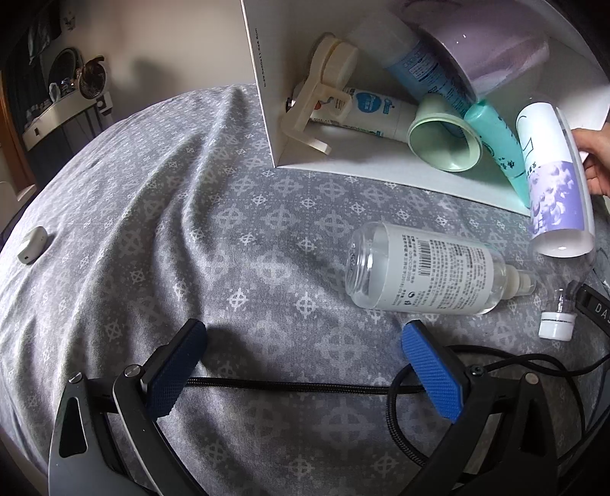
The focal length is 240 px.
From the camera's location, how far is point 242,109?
0.762ft

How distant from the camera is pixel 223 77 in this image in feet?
2.89

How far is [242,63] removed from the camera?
0.82 meters

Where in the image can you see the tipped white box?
(381, 168)

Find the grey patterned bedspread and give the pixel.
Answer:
(190, 213)
